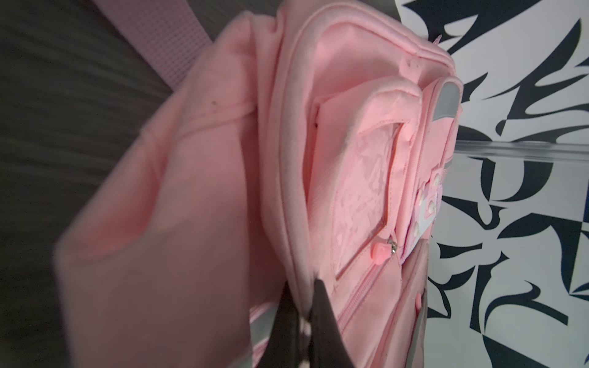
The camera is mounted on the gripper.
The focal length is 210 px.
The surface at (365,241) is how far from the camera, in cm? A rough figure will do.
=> 15
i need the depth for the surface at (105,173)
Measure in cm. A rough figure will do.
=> 7
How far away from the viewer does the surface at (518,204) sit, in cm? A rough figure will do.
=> 56
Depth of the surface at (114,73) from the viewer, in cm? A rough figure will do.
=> 7
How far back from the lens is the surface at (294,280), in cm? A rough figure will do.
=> 8
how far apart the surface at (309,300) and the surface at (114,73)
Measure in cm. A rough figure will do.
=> 10
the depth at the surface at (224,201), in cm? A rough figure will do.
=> 7
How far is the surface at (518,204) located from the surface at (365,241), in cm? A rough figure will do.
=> 68
